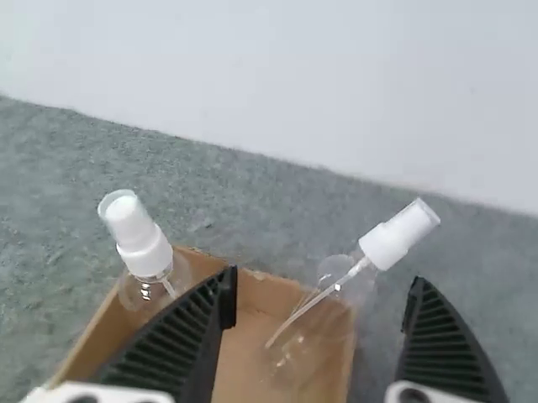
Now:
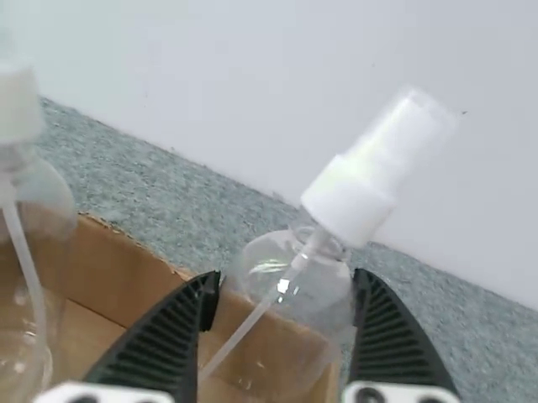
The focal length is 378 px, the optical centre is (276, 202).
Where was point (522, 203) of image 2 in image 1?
out of view
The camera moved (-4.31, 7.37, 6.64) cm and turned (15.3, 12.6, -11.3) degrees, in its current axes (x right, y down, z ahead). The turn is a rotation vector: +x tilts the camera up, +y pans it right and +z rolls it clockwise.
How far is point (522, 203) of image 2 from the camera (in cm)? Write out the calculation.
Same point in image 1: out of view, so can't triangulate
Depth ≈ 27.9 cm
